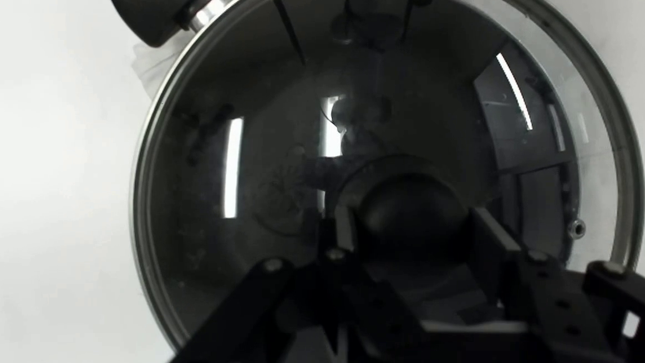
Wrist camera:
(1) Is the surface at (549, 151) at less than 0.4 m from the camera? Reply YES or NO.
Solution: YES
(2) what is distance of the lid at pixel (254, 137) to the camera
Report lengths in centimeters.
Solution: About 20.9 cm
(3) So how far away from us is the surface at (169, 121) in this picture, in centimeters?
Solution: About 20.7 cm
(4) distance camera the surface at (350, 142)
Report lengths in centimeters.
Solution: About 20.7 cm
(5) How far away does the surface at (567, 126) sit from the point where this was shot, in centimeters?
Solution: About 20.7 cm
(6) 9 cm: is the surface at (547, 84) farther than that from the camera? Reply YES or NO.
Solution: YES
